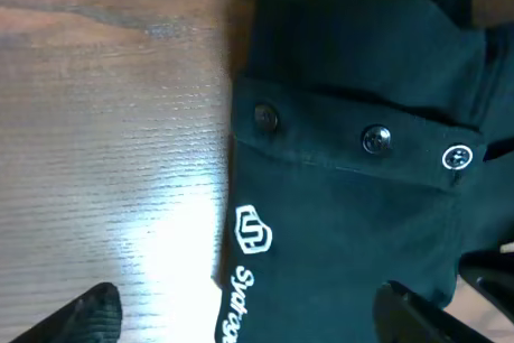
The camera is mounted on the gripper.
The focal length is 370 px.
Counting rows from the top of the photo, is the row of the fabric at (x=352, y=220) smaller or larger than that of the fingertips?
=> smaller
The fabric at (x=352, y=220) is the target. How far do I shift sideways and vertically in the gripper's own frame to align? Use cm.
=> right 5.0 cm, down 2.5 cm
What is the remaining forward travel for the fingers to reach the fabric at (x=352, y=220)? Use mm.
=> 76 mm
